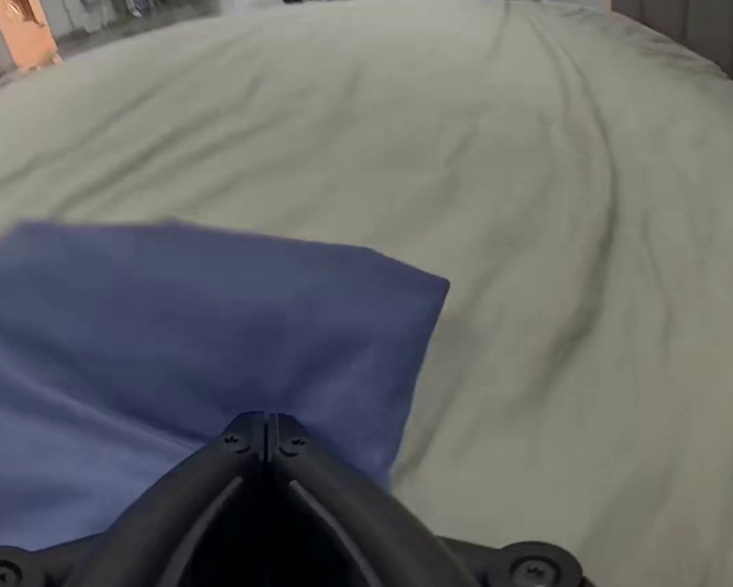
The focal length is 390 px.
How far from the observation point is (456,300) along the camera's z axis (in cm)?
16.8

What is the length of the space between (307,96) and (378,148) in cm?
12.1

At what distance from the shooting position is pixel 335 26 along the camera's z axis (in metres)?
0.532

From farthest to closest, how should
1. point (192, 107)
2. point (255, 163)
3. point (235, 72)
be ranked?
point (235, 72), point (192, 107), point (255, 163)

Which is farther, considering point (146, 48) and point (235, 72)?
point (146, 48)

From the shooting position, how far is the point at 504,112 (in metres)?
0.293

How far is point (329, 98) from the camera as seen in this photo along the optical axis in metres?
0.313

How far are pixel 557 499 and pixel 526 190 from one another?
169 mm

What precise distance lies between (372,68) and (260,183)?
236 mm

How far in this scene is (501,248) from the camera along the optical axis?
18.9cm

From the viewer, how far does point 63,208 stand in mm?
213

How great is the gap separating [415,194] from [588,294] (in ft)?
0.355

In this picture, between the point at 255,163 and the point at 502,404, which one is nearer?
the point at 502,404

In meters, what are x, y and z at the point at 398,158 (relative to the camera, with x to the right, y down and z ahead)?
(0.023, -0.086, 0.242)

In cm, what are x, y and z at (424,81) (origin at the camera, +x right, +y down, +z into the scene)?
(6.6, -20.1, 33.9)

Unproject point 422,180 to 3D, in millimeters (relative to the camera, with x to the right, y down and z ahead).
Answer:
(35, -66, 226)

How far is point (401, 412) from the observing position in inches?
5.04

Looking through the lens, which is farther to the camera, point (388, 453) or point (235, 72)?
point (235, 72)

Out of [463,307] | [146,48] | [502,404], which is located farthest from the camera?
[146,48]

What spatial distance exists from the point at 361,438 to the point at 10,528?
12.8 cm

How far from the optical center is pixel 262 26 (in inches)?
22.99

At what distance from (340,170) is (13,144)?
446 mm

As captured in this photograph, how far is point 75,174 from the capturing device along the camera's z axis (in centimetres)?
24.4
